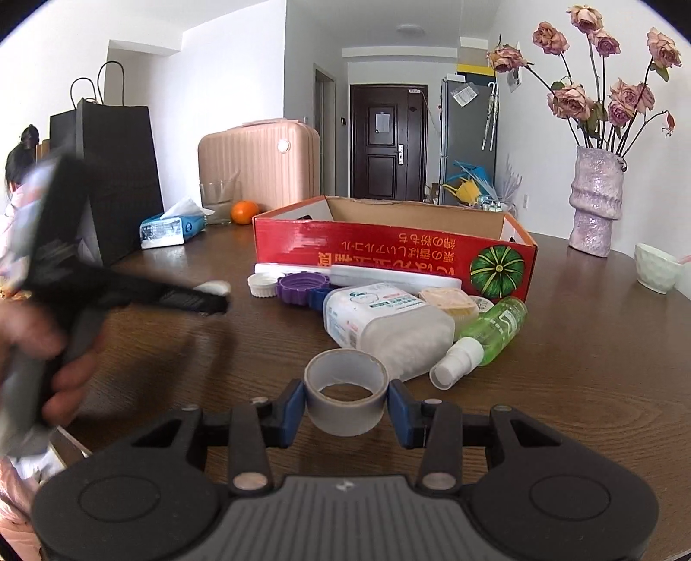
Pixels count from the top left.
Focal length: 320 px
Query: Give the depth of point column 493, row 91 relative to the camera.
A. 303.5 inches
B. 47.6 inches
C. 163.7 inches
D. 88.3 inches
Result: D
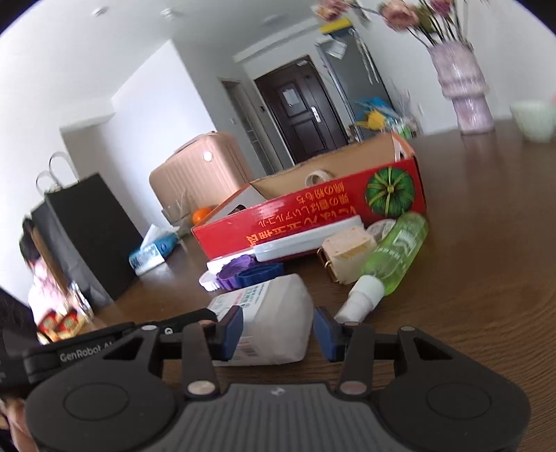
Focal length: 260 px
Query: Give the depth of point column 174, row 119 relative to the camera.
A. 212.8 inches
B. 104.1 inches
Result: B
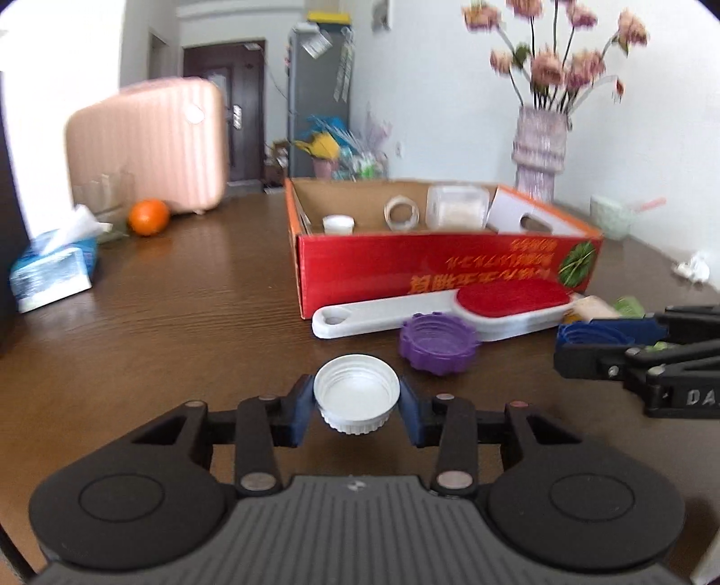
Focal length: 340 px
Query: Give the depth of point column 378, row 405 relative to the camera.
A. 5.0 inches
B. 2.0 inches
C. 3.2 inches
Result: A
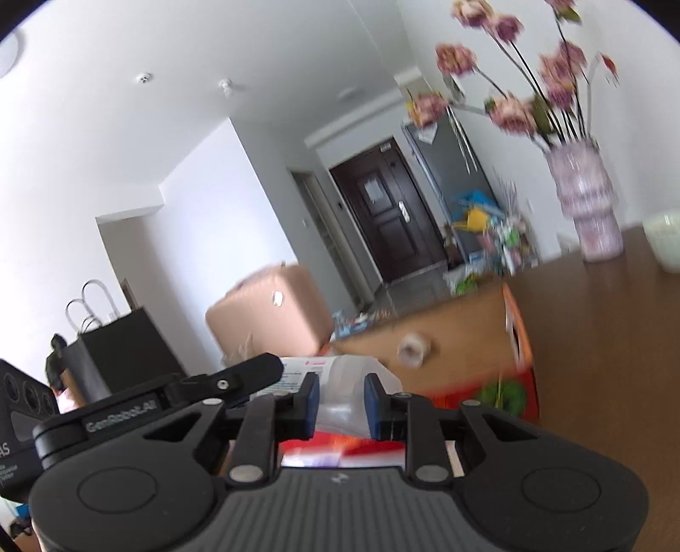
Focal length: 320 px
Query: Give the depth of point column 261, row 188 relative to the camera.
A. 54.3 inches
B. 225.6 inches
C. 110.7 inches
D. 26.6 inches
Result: C
